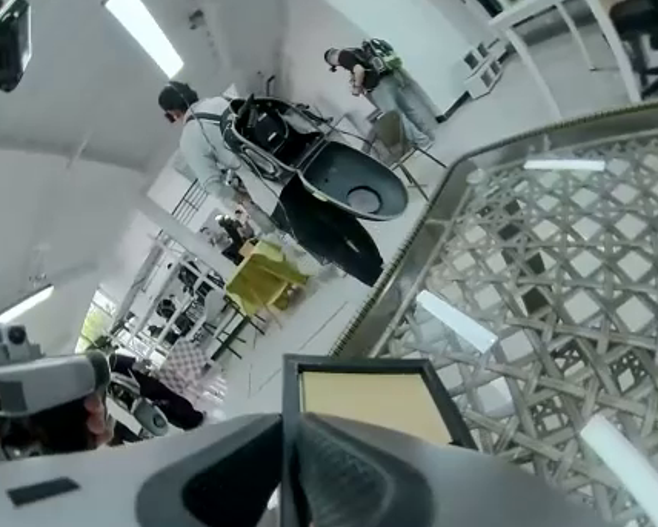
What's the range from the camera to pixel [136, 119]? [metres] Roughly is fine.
2.06 metres
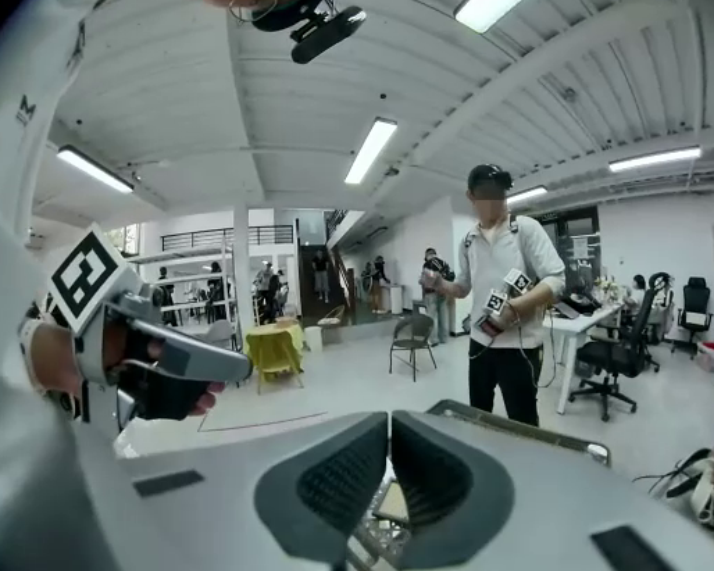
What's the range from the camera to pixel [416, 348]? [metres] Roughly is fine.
2.19 metres
